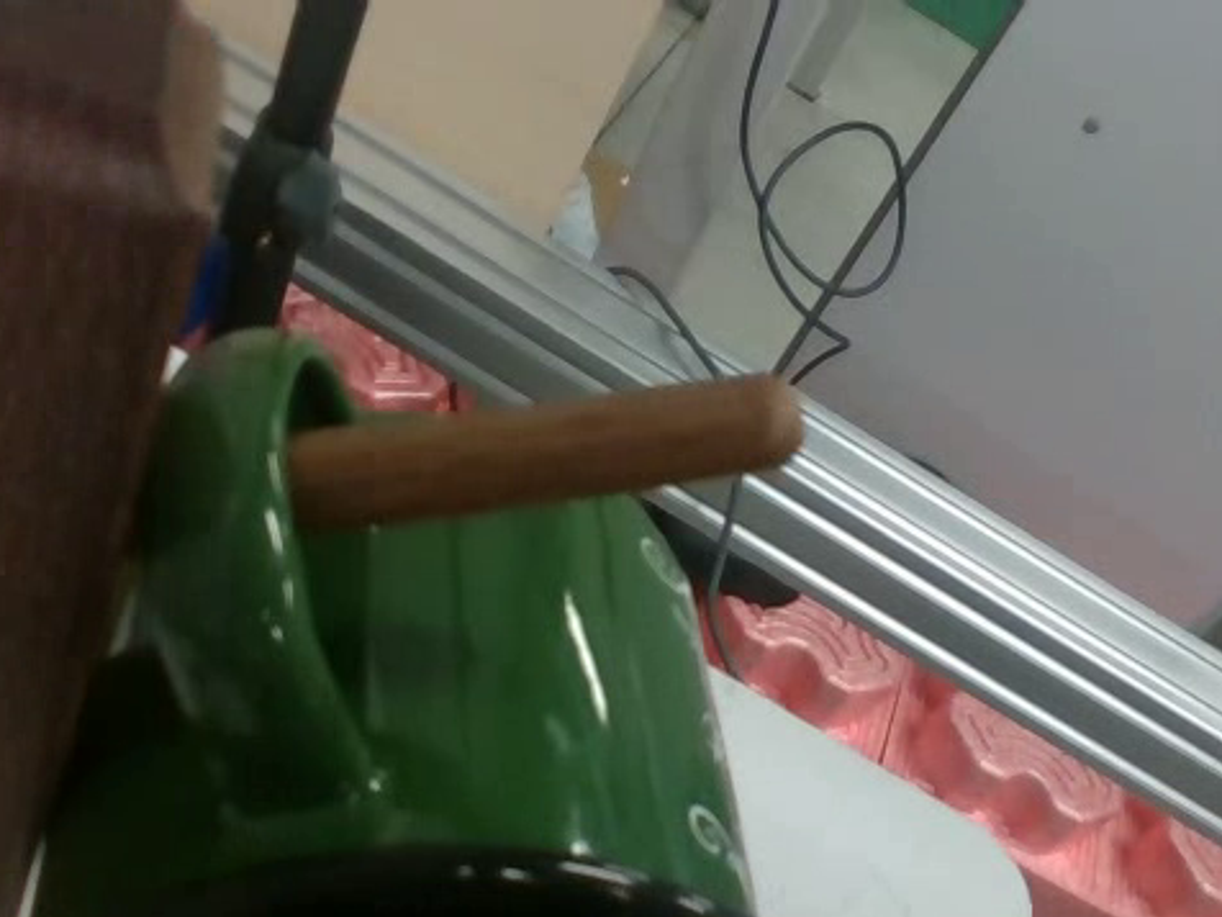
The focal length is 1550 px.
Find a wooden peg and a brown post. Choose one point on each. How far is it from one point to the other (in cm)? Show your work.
Wooden peg: at (548, 450), depth ≈ 13.7 cm
Brown post: at (11, 512), depth ≈ 12.8 cm
Offset in the image plane ≈ 4.3 cm
Depth offset = 13.7 − 12.8 = 0.9 cm
Total distance = √(offset in the image plane² + depth offset²) = √(4.3² + 0.9²) = 4.4 cm
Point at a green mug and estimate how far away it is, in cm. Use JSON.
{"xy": [476, 697], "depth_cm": 15.0}
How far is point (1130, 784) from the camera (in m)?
0.749
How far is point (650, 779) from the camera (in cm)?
15.6
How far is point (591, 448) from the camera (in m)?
0.137
